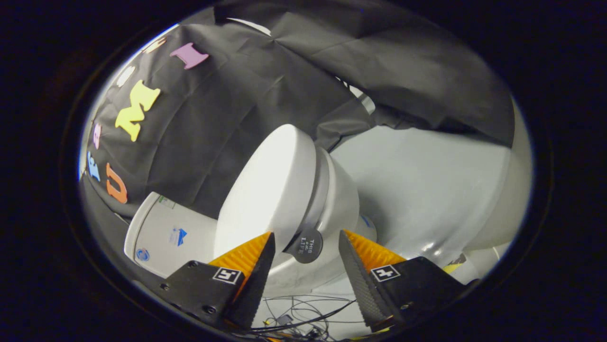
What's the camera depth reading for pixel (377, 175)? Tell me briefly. About 64.2 centimetres.
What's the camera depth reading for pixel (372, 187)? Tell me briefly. About 62.1 centimetres.
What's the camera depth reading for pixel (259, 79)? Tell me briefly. About 69.3 centimetres.
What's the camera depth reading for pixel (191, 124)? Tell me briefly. About 64.5 centimetres.
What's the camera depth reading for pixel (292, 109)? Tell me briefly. About 87.5 centimetres.
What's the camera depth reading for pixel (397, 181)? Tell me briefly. About 54.0 centimetres.
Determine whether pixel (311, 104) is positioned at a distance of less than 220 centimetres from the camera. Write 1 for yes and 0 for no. 1
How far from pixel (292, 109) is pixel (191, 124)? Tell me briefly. Around 63.6 centimetres.
